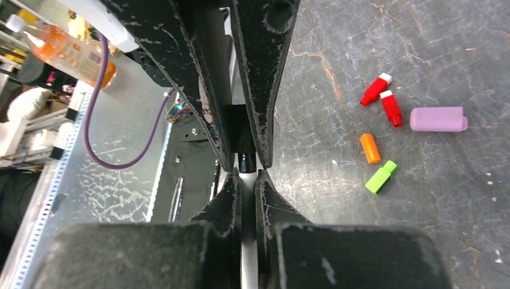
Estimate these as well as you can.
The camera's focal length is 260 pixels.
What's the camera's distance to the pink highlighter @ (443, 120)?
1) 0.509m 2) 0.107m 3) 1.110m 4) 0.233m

4) 0.233m

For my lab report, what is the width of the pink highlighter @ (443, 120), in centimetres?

2.3cm

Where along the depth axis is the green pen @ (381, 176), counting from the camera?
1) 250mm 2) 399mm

1) 250mm

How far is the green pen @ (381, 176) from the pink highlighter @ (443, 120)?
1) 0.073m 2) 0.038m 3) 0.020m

1) 0.073m

